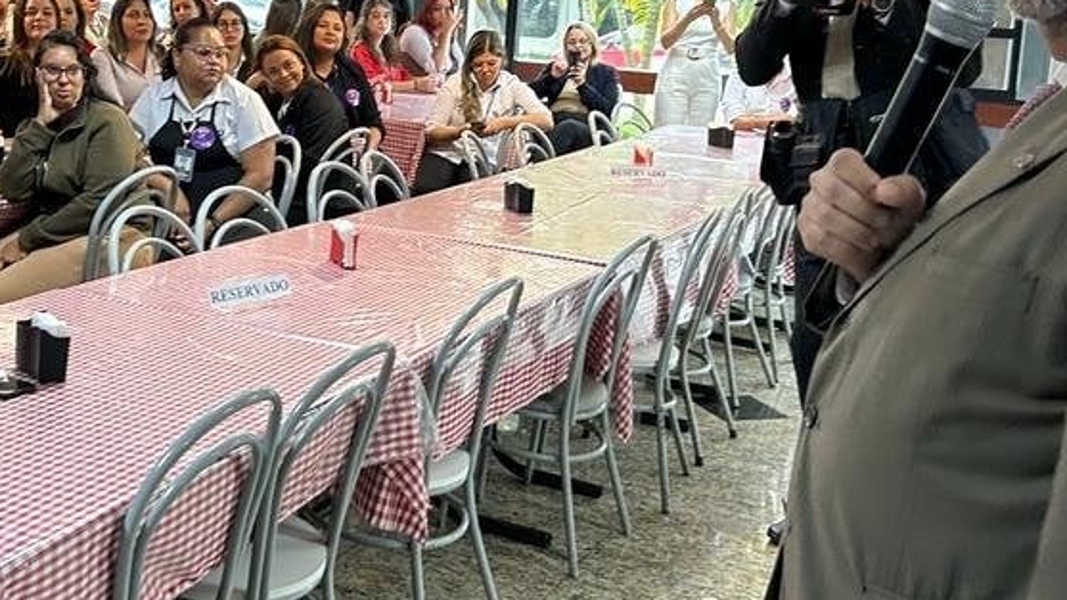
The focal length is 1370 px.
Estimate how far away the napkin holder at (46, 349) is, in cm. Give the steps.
Edge pixels: (43, 312), (43, 387)
Actual span ≈ 14.1 cm
Span in pixels = 387 − 312 = 75 px
Distance from the camera = focal length × actual span ÷ span in pixels = 1370 × 14.1 ÷ 75 = 257.6 cm
